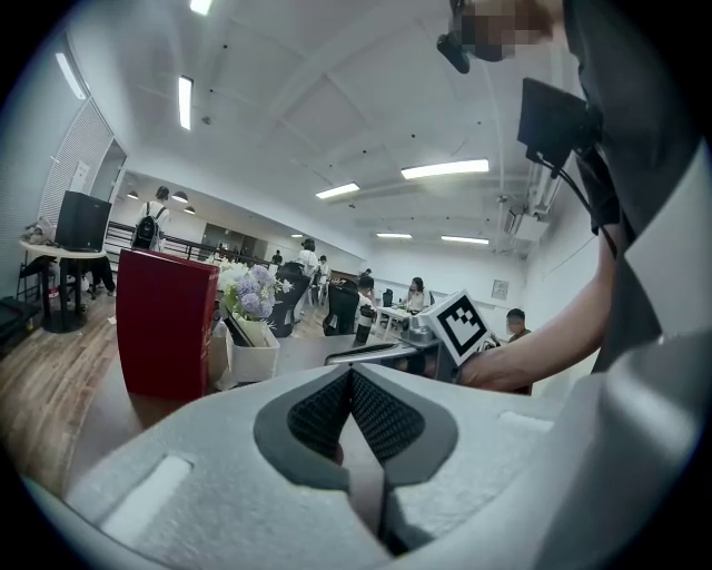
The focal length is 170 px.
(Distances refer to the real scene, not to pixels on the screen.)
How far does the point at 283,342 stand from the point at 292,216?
4.540 m

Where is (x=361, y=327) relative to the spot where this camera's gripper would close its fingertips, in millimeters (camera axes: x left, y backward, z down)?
(-43, -827, 207)

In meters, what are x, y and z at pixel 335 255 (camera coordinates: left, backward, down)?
(0.572, -5.743, -0.925)

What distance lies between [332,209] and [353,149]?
8.507ft

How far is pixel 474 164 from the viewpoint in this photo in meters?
1.537

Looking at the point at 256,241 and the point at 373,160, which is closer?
the point at 373,160

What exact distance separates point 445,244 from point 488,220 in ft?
5.310

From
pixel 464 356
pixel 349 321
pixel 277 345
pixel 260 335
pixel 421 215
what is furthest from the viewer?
pixel 421 215

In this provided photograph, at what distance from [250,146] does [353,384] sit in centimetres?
485.9

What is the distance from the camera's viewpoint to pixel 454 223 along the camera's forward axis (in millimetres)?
4014

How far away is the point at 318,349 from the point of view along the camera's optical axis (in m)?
0.699

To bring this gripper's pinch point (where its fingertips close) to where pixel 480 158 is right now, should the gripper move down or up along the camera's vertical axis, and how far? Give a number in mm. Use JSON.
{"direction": "up", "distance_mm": 1537}

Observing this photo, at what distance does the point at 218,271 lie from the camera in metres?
0.304

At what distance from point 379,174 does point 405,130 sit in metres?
1.238

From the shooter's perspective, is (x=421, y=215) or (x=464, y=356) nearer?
(x=464, y=356)

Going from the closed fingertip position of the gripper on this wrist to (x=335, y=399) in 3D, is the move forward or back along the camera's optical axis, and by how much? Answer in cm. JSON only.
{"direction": "back", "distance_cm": 2.8}

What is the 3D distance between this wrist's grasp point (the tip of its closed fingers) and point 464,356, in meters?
0.118

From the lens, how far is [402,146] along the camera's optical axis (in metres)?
2.391

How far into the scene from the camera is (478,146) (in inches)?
68.89

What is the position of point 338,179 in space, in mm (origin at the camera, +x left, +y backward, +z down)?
(326, -3792, -2545)

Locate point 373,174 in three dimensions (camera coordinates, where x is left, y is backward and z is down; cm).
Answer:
(-47.1, -333.4, -239.3)

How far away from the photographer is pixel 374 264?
6119mm

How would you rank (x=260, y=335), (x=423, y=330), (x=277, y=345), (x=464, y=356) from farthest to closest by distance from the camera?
(x=260, y=335), (x=277, y=345), (x=423, y=330), (x=464, y=356)

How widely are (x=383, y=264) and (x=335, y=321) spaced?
4.210m

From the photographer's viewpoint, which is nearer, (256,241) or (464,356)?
(464,356)

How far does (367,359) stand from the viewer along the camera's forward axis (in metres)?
0.174

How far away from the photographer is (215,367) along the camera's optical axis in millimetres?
353
